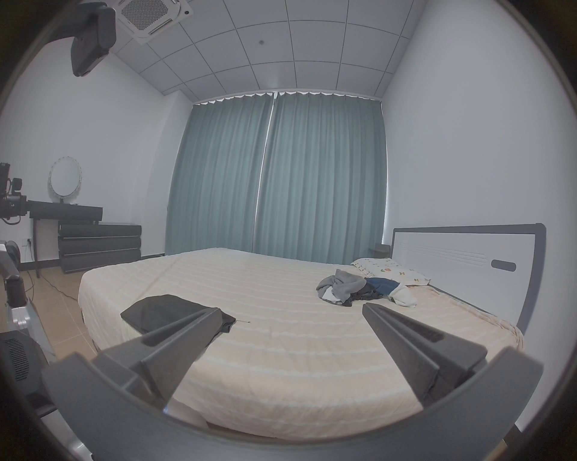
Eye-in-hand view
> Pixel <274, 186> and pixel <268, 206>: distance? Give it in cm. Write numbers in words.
Twenty-eight centimetres
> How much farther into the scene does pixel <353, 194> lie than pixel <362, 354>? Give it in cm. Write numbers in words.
One hundred fifty-five centimetres
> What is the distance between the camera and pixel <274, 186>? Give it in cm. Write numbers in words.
Two hundred centimetres
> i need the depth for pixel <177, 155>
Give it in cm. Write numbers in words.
Two hundred twenty centimetres
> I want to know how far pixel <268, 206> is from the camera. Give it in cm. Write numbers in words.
Two hundred two centimetres
